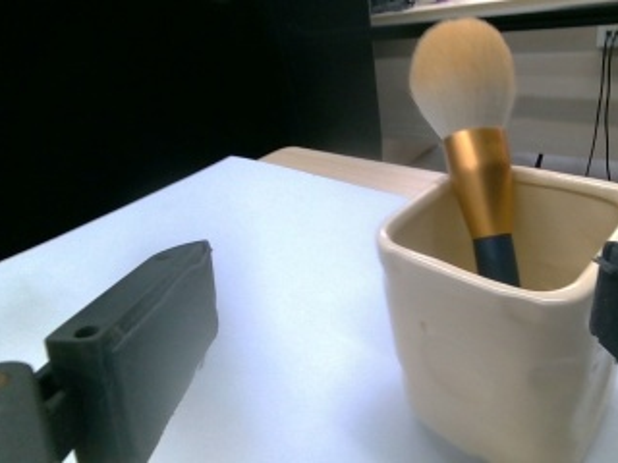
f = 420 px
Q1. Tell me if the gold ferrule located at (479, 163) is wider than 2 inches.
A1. No.

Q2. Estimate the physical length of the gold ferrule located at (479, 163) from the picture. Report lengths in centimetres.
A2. 4.4 centimetres.

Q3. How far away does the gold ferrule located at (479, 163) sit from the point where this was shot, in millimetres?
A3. 173 millimetres.

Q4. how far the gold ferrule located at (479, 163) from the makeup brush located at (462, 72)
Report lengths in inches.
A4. 1.4 inches.

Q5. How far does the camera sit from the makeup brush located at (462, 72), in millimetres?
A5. 166 millimetres.

